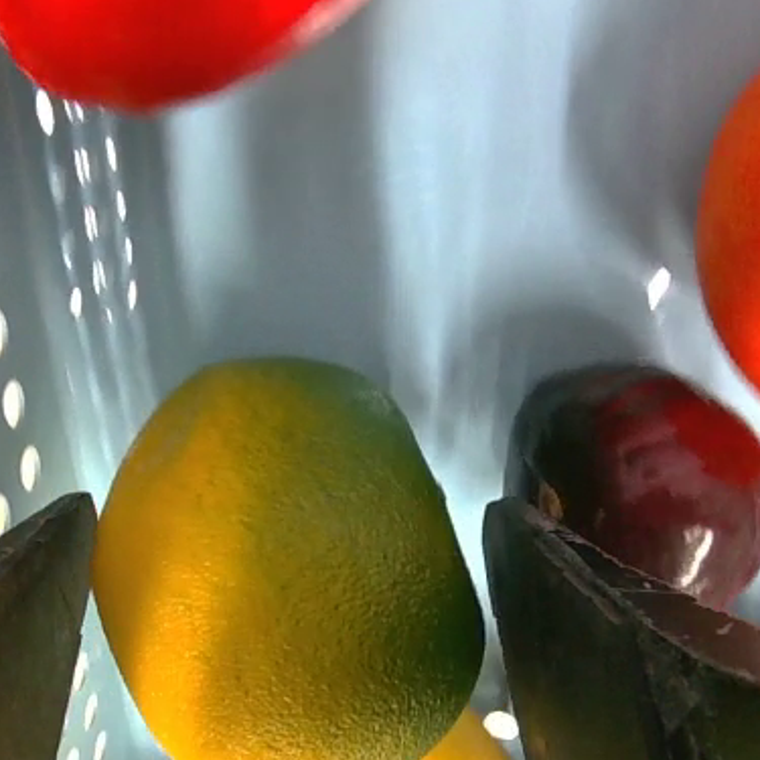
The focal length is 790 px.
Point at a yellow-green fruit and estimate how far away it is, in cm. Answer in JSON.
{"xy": [276, 609], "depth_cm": 11.8}
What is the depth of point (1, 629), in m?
0.10
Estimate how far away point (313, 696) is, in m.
0.12
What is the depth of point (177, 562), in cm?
12.3
